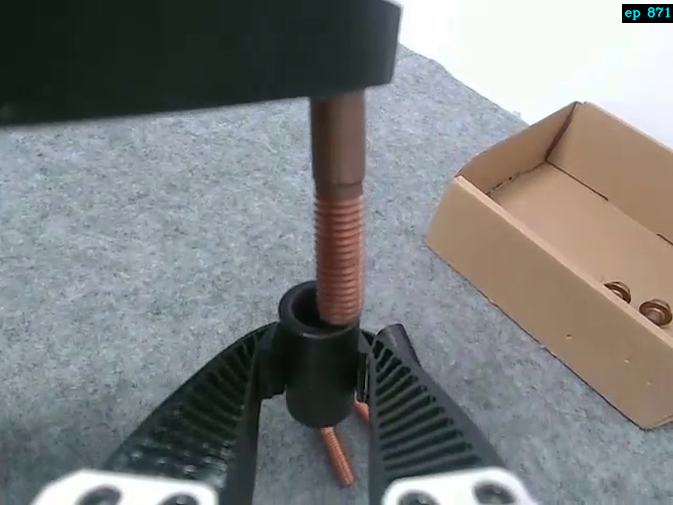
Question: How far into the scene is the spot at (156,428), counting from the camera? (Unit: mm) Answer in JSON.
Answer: {"estimate_mm": 81}

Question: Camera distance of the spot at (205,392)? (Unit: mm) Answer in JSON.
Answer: {"estimate_mm": 92}

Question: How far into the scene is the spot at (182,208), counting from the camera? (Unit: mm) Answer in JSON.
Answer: {"estimate_mm": 341}

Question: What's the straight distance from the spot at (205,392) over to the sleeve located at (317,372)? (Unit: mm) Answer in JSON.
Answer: {"estimate_mm": 26}

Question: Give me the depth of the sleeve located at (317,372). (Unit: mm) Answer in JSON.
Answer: {"estimate_mm": 108}

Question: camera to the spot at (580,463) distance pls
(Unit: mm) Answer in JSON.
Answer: {"estimate_mm": 274}

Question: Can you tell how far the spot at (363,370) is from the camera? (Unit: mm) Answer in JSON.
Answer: {"estimate_mm": 113}

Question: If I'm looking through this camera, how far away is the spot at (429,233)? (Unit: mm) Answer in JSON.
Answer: {"estimate_mm": 350}

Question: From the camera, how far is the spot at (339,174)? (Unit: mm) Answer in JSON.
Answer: {"estimate_mm": 83}

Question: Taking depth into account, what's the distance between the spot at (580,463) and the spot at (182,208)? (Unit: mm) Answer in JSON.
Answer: {"estimate_mm": 303}

